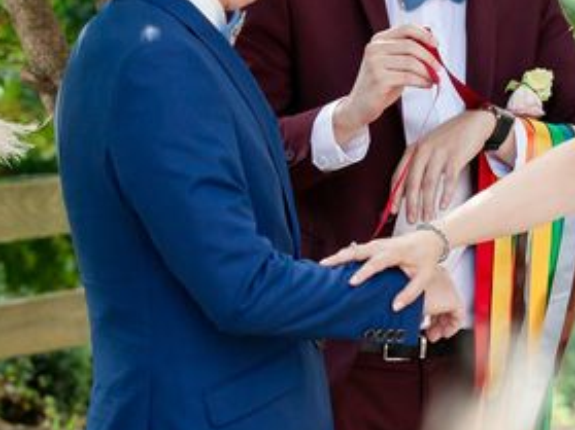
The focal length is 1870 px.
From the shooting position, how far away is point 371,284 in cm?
281

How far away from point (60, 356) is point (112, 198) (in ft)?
20.4

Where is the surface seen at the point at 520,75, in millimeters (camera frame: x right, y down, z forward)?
(465, -280, 3720)

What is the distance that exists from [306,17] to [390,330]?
96 centimetres

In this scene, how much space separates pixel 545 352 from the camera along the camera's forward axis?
370 cm

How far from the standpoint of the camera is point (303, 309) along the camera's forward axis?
268 cm

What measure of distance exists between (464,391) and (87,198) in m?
1.17

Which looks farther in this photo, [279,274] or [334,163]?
[334,163]

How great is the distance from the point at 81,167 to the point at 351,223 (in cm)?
100

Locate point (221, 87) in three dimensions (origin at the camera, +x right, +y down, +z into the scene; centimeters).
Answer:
(-9, -18, 270)

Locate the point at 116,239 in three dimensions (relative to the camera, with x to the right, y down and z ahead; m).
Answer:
(-0.24, 0.03, 2.70)

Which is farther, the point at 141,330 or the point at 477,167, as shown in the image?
the point at 477,167

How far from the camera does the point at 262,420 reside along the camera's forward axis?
2801mm

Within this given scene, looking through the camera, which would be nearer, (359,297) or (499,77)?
(359,297)

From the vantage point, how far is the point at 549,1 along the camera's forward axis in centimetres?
377

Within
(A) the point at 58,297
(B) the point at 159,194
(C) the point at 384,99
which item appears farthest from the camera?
(A) the point at 58,297

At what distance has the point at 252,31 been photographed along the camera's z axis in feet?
11.9

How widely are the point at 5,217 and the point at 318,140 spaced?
403 centimetres

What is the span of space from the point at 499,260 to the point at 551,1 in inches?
22.6

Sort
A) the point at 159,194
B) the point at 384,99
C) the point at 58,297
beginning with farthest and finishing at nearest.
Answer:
the point at 58,297 → the point at 384,99 → the point at 159,194

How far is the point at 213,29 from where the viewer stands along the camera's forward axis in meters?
2.77

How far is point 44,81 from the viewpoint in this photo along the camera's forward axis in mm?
5072

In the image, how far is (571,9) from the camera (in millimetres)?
10503
